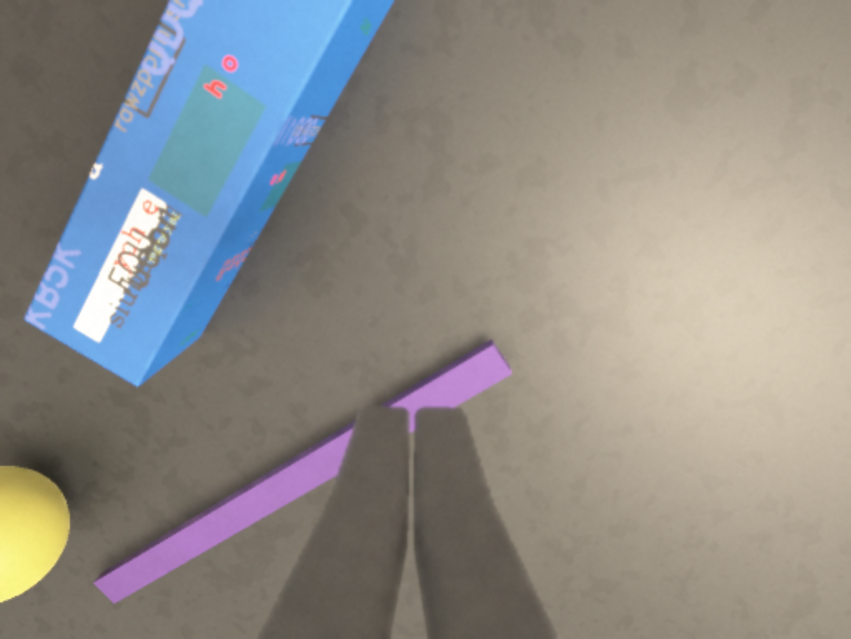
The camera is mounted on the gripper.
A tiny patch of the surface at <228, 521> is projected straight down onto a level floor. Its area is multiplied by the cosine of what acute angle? ~0 deg
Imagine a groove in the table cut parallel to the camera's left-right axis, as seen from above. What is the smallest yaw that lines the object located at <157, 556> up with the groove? ~34 deg
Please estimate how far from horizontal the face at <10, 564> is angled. ~50 deg
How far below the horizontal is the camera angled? ~72 deg
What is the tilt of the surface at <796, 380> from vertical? ~90 deg
